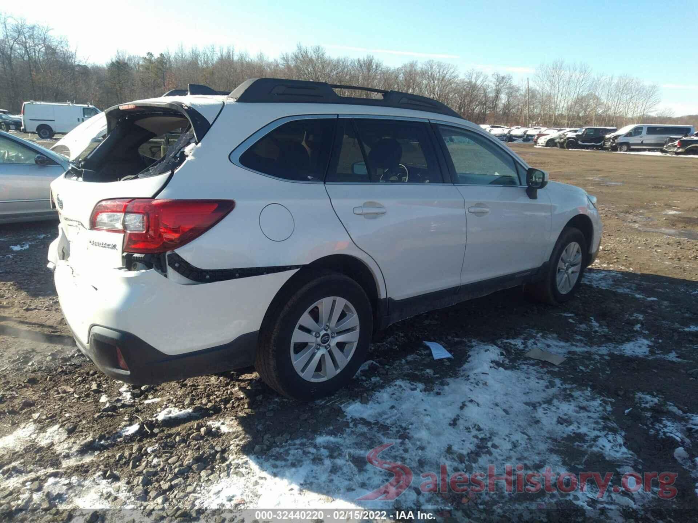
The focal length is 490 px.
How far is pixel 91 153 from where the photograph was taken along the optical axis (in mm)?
3480

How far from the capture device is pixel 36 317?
14.9 ft

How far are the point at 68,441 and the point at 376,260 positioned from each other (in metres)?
2.10

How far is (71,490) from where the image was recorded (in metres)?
2.43

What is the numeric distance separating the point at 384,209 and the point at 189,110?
1337 millimetres

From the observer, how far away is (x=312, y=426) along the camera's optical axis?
2.94 metres

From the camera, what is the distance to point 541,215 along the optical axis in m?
4.58

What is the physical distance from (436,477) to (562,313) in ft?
9.73

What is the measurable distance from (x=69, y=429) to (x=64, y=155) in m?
6.95

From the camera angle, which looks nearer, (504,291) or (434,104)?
(434,104)

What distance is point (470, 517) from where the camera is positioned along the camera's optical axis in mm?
2303

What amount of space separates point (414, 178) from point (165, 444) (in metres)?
2.40

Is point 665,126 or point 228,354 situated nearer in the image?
point 228,354

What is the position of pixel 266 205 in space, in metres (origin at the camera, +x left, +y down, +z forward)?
(0.46, -0.31, 2.72)

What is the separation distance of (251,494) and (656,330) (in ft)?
12.8

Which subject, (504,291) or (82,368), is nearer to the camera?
(82,368)

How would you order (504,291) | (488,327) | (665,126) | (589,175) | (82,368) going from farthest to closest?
(665,126)
(589,175)
(504,291)
(488,327)
(82,368)

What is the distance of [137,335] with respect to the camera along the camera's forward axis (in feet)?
8.00

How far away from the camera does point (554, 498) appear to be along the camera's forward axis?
2426 millimetres

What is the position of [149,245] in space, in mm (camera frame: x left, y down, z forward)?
(984, -80, 2436)

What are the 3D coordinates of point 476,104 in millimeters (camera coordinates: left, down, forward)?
(-18230, -22443, 70750)

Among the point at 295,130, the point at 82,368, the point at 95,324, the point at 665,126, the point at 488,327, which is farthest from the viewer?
the point at 665,126

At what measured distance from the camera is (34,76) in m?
64.4
